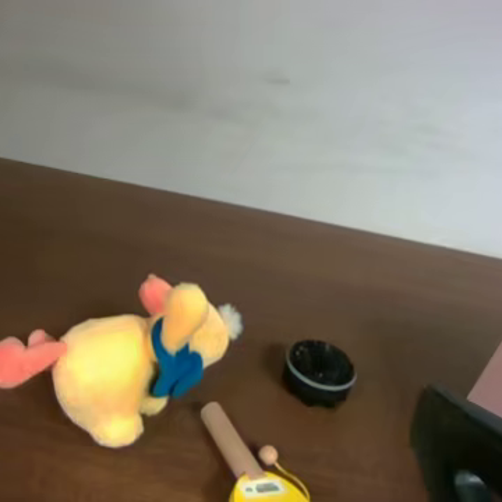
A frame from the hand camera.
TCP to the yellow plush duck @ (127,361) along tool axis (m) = 0.14
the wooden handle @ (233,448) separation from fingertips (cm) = 20
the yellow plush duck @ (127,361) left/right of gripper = left
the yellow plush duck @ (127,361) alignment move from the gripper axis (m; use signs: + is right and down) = [-0.04, 0.10]
